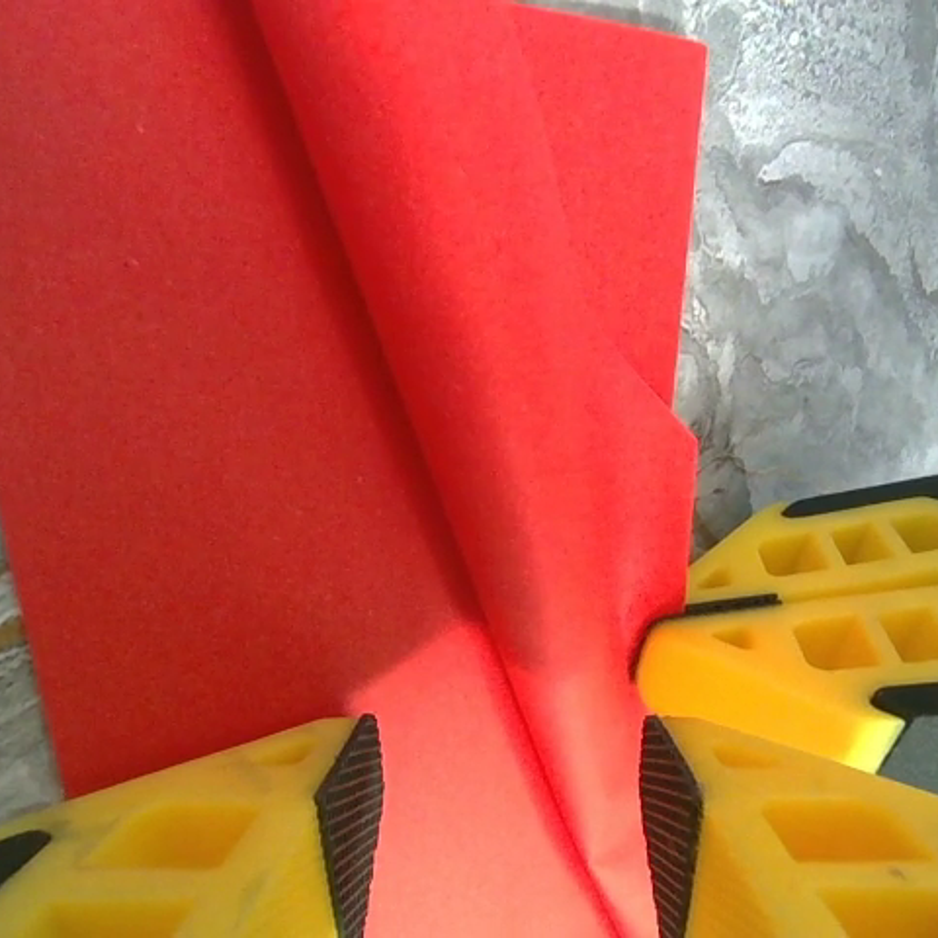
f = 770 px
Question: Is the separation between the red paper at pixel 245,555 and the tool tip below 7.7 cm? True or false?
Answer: True

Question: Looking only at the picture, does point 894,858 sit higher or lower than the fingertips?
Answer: Lower

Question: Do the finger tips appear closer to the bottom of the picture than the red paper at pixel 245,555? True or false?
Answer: True

